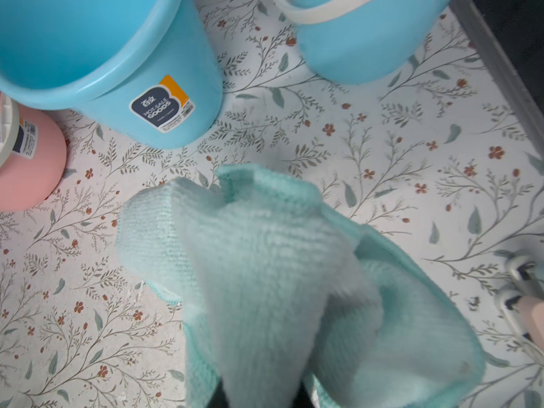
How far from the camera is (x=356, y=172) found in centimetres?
31.3

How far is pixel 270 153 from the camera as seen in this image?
1.100 ft

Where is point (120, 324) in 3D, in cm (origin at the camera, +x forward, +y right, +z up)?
(33.1, -22.3, -16.6)

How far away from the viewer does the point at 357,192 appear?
309mm

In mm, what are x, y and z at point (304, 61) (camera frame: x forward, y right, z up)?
(349, 48, 203)

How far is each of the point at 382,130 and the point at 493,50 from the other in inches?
7.07

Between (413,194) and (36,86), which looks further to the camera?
(413,194)

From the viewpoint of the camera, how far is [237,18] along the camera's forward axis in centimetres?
38.0

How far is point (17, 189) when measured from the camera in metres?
0.329

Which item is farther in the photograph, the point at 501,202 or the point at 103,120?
the point at 501,202

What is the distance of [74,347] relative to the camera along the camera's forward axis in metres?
0.336

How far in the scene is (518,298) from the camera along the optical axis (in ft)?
0.835

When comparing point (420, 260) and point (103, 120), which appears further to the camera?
point (420, 260)

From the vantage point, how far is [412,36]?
26.4cm

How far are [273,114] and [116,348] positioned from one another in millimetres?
395

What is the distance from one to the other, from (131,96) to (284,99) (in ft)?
0.687

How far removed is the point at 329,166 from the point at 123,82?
0.249 meters

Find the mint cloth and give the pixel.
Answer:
(265, 264)
